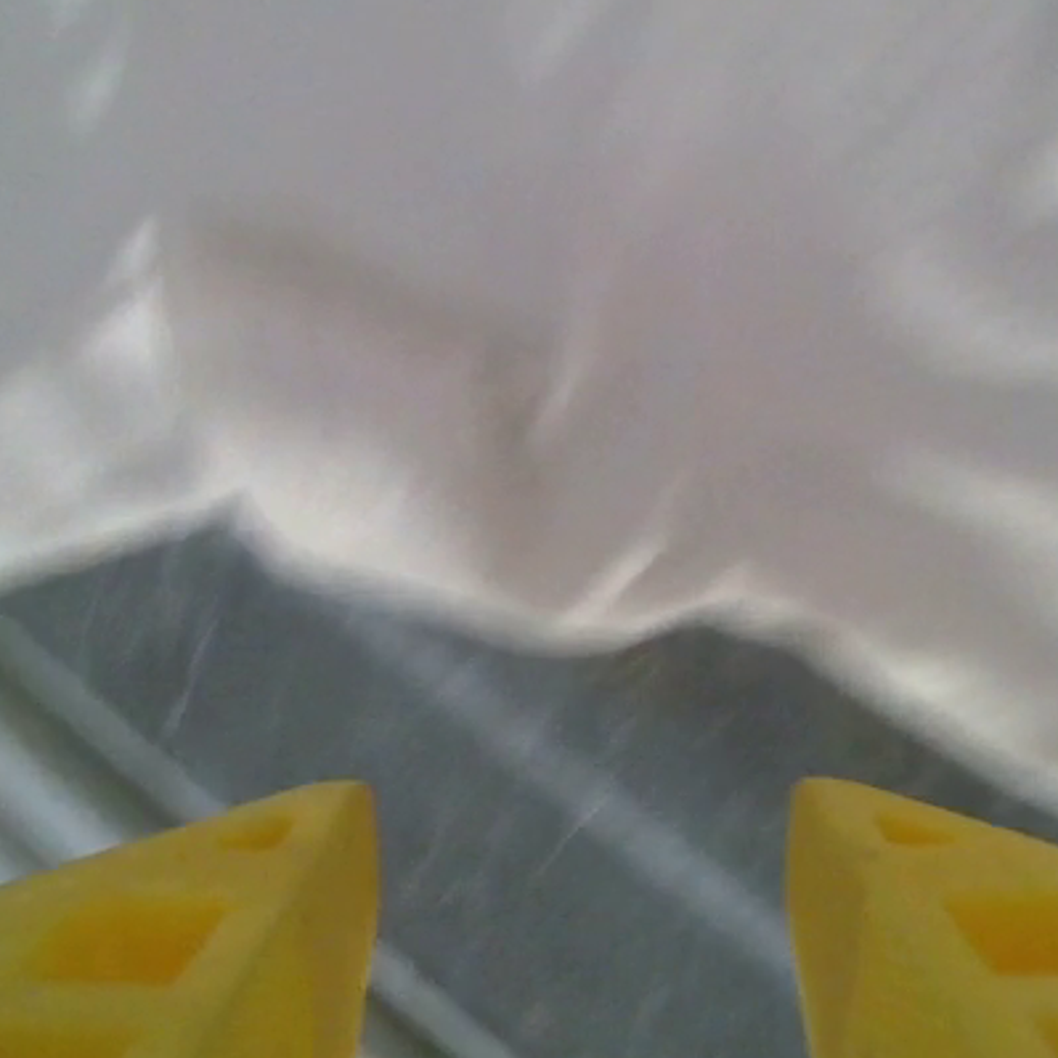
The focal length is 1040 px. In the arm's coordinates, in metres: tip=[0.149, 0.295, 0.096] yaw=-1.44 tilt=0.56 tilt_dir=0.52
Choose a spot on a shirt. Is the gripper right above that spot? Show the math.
Shirt: pixel (650, 210)
Spot straight below the gripper: (689, 681)
Offset right in the picture ≈ -0.006 m
Offset up in the picture ≈ 0.076 m
Picture right, in the arm's axes = (cos(yaw), sin(yaw)) = (cos(-1.44), sin(-1.44)) = (0.130, -0.991)
Picture up, in the arm's axes = (-sin(yaw), cos(yaw)) = (0.991, 0.130)
Move = offset right * picture right + offset up * picture up = -0.006 * (0.130, -0.991) + 0.076 * (0.991, 0.130) = (0.075, 0.016) m
Goal = tip + move = (0.149, 0.295) + (0.075, 0.016) = (0.224, 0.311) m
Length of the move = sqrt(0.075^2 + 0.016^2) = 0.077 m
Lined up (within 0.02 m)? 0.077 >= 0.02, so no
